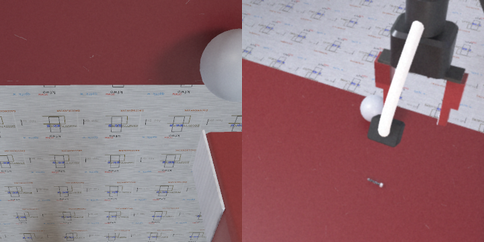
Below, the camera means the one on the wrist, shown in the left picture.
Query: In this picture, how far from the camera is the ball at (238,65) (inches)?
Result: 12.8
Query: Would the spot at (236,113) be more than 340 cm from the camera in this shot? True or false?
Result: False.
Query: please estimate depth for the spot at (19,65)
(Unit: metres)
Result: 0.387
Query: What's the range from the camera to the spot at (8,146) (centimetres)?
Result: 160.5
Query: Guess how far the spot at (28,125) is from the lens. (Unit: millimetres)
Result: 1516
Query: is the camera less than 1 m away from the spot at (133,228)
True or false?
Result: False.
